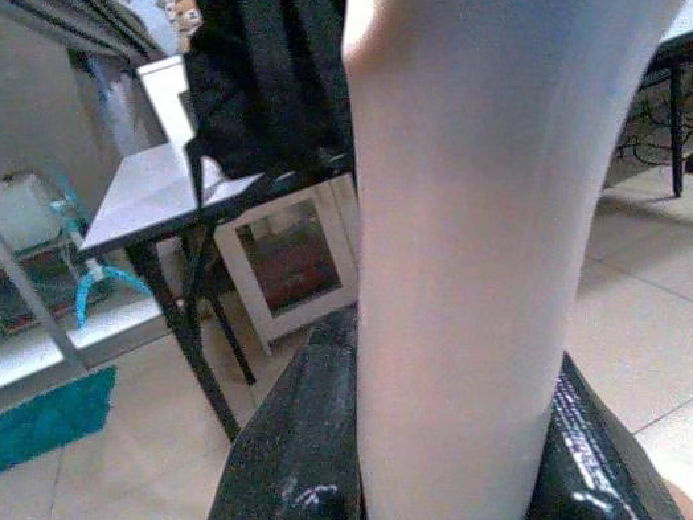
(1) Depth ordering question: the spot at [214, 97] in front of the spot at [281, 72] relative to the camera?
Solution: No
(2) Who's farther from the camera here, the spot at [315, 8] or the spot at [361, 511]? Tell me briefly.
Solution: It would be the spot at [315, 8].
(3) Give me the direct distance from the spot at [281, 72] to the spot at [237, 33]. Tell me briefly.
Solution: Just about 8.6 cm.
